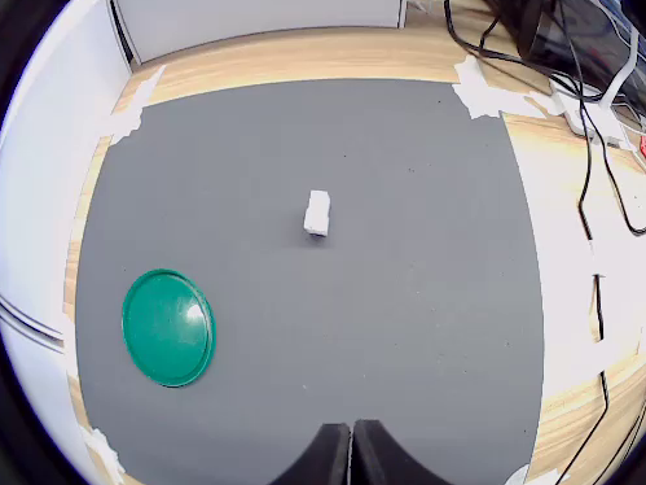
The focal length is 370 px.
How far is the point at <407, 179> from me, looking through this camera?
25.5 centimeters

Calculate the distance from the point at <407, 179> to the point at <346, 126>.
6.6 centimeters

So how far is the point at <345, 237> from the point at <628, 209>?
29.3 centimeters

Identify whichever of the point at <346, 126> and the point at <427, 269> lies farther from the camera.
the point at <346, 126>

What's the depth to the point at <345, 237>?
24.3 centimeters

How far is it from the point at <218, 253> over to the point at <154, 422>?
15.1 centimeters

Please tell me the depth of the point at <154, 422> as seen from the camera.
20.5 centimeters

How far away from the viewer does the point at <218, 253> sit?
24.8 centimeters

